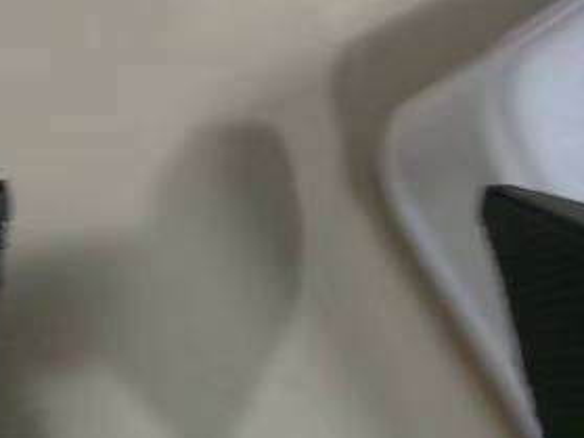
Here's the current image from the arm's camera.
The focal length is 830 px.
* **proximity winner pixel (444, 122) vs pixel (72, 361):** Pixel (72, 361)
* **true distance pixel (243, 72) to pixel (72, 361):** 5.2 cm
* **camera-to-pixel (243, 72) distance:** 12.8 cm
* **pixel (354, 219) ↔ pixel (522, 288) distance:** 4.1 cm
